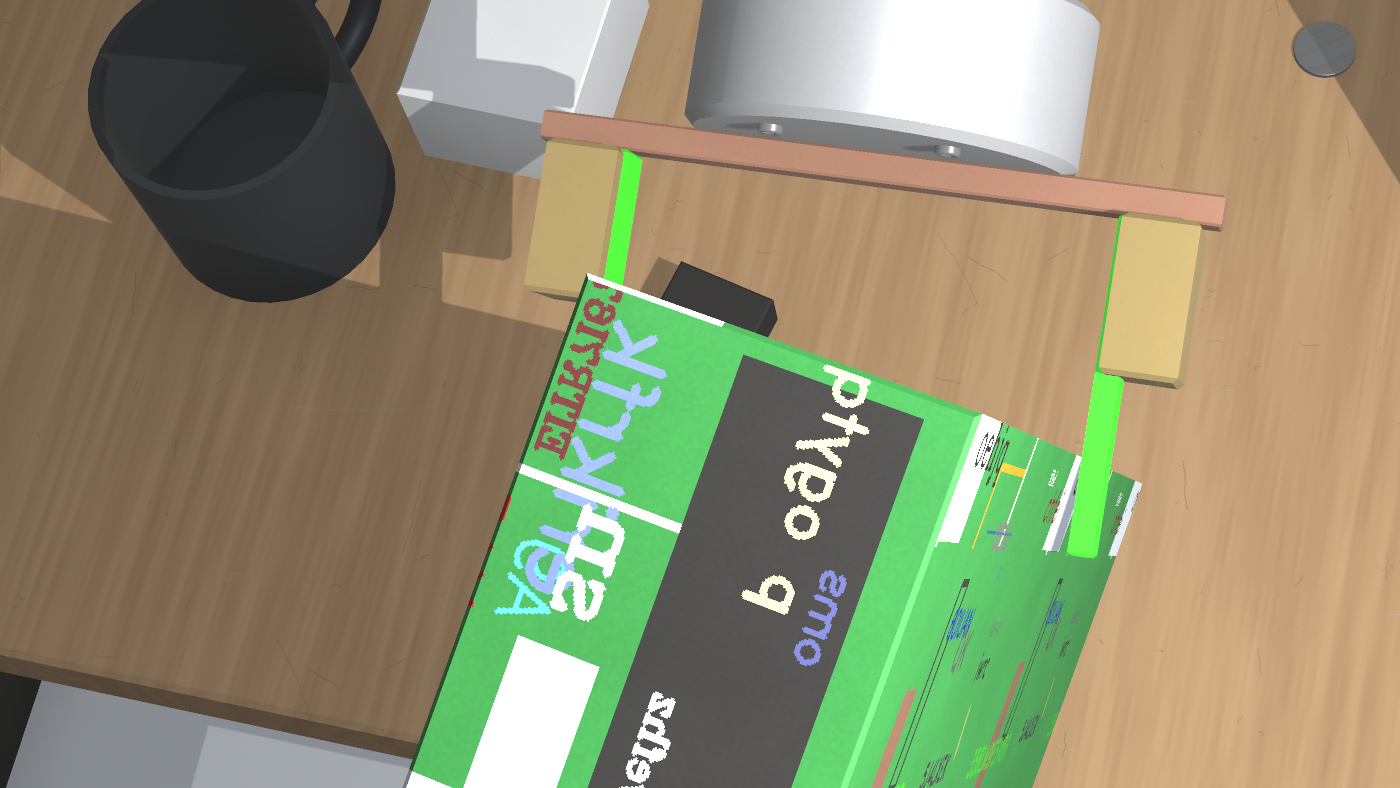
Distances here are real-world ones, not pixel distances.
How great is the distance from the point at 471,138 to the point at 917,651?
0.50 meters

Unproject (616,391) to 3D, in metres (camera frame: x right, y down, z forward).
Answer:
(-0.012, 0.000, 0.381)

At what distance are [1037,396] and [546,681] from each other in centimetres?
46.6

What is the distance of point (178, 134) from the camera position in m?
0.88

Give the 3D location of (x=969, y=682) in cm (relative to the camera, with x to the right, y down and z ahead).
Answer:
(4.6, 4.9, 46.0)

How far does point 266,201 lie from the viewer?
2.652ft

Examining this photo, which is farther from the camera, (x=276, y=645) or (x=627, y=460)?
(x=276, y=645)

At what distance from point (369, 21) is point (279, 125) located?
0.154 ft

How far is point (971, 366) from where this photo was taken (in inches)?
32.83

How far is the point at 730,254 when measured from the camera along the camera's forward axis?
2.813 ft

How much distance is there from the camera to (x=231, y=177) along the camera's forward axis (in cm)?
88.4

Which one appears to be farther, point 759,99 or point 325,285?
point 325,285

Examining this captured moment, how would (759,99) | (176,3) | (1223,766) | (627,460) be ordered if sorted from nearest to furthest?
(627,460) → (759,99) → (1223,766) → (176,3)

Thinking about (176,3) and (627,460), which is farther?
(176,3)

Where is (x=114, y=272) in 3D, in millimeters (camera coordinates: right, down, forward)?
(-192, -40, 881)

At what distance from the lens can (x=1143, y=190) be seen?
1.657 feet

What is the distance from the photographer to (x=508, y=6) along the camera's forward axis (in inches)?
33.43

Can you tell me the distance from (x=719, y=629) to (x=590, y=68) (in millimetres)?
486

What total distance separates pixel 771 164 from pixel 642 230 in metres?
0.34

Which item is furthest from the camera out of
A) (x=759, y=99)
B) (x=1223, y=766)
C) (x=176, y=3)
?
(x=176, y=3)

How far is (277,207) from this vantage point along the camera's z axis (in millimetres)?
814

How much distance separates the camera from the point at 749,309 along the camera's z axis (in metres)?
0.83

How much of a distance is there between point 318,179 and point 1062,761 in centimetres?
28.3
